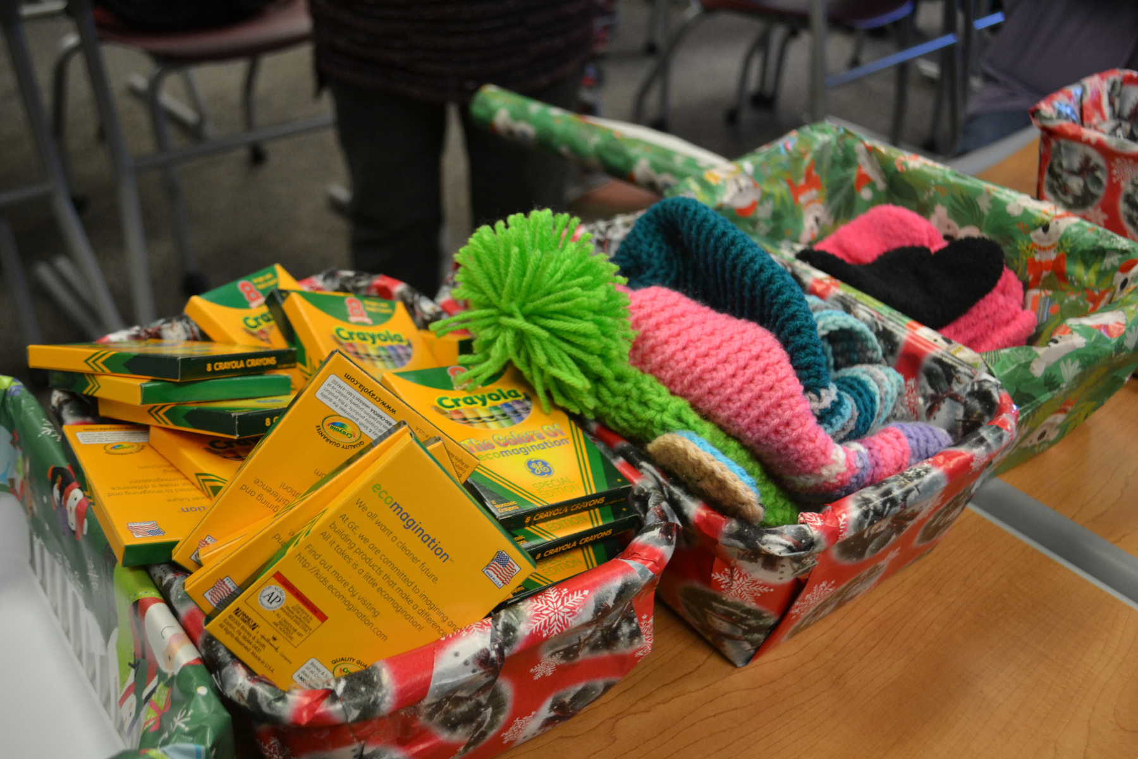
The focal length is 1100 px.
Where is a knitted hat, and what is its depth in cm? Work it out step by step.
Location: (588, 351)
Edge pixels: (469, 241), (793, 521)
Size in pixels = √((793 − 469)² + (521 − 241)²) = 428 px
Real size ≈ 22.6 cm
Distance from the camera = focal length × real size ÷ size in pixels = 1100 × 22.6 ÷ 428 = 58.1 cm
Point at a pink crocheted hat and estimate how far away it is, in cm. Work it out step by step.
Location: (762, 396)
Edge pixels: (630, 312), (887, 475)
Size in pixels = √((887 − 630)² + (475 − 312)²) = 304 px
Real size ≈ 15.5 cm
Distance from the camera = focal length × real size ÷ size in pixels = 1100 × 15.5 ÷ 304 = 56.1 cm
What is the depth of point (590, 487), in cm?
53.5
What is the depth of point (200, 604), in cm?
46.7
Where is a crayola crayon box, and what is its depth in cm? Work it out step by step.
Location: (375, 576)
Edge pixels: (233, 651), (489, 515)
Size in pixels = √((489 − 233)² + (651 − 515)²) = 290 px
Real size ≈ 12.1 cm
Distance from the camera = focal length × real size ÷ size in pixels = 1100 × 12.1 ÷ 290 = 45.9 cm
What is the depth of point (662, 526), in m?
0.51
